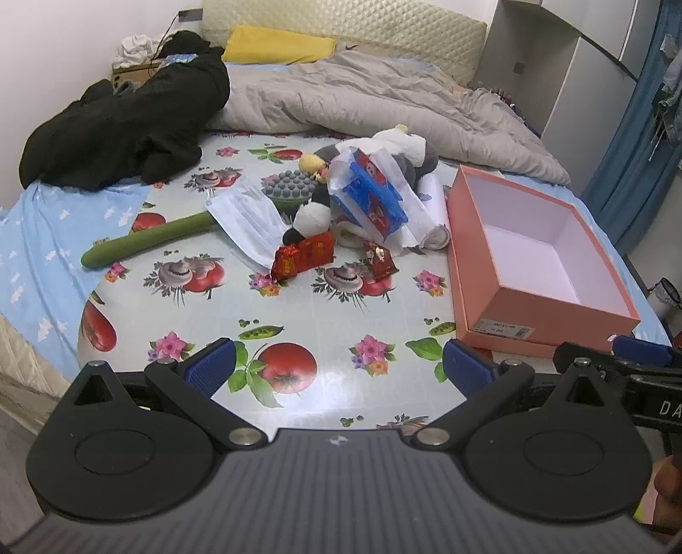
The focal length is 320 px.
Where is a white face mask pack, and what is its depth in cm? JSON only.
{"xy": [249, 218], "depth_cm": 49.3}
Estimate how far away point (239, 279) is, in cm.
44.5
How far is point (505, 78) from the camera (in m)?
1.803
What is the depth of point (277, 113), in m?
0.761
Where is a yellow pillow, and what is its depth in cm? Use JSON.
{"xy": [249, 45], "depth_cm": 142.9}
